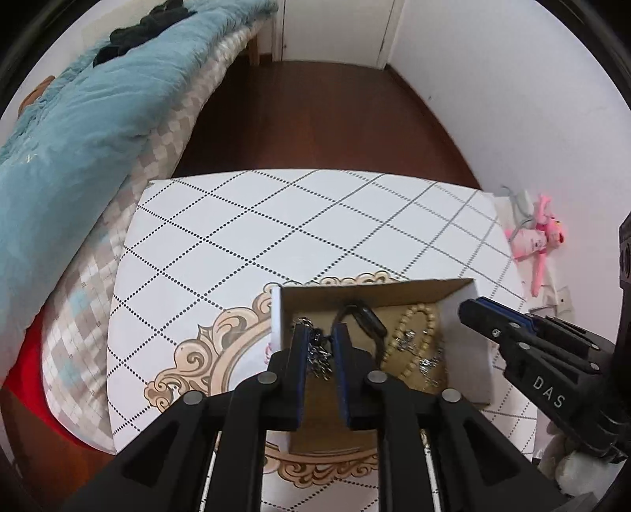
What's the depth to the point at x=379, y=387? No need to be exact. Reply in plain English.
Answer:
The distance between the lens and the point at x=379, y=387 is 71 millimeters.
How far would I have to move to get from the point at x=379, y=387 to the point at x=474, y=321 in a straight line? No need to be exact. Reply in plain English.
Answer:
The vector from the point at x=379, y=387 to the point at x=474, y=321 has a length of 105 millimeters.
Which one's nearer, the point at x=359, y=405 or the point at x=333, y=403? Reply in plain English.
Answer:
Out of the point at x=359, y=405 and the point at x=333, y=403, closest to the camera is the point at x=359, y=405.
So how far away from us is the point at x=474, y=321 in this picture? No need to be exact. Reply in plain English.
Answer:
Along the camera's viewing axis, the point at x=474, y=321 is 134 millimeters out.
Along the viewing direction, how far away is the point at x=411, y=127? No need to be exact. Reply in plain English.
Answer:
From the lens, the point at x=411, y=127 is about 1108 millimeters away.
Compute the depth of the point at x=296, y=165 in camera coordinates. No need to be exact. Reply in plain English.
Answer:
Looking through the camera, the point at x=296, y=165 is about 885 millimeters away.
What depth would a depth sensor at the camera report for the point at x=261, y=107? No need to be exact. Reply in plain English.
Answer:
Relative to the camera, the point at x=261, y=107 sits at a depth of 1036 millimeters.
